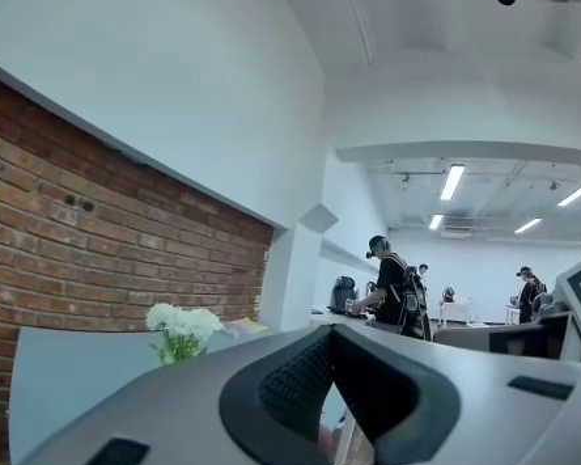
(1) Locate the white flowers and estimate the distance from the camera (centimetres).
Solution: [181, 322], 32.4 cm
